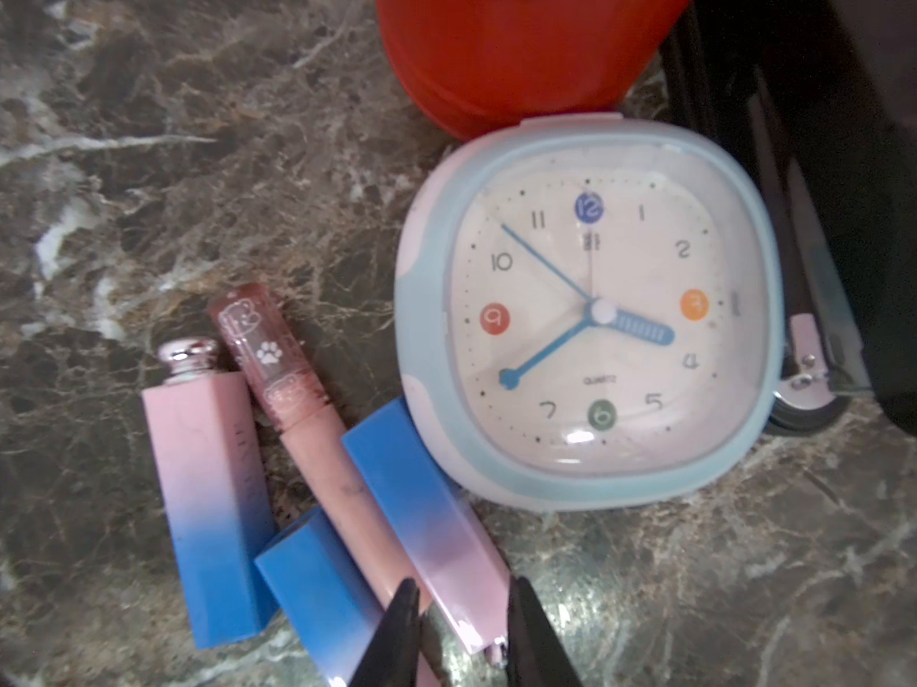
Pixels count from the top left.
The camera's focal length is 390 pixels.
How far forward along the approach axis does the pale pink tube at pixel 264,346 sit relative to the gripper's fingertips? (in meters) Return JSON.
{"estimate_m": 0.038}
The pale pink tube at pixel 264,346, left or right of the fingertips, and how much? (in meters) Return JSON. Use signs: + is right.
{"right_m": -0.058}
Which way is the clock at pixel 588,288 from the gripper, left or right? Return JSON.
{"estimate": "right"}
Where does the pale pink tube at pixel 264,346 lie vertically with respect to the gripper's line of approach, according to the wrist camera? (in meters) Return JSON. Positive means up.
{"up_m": 0.037}
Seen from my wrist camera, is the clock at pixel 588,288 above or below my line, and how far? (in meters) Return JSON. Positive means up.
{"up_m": 0.055}
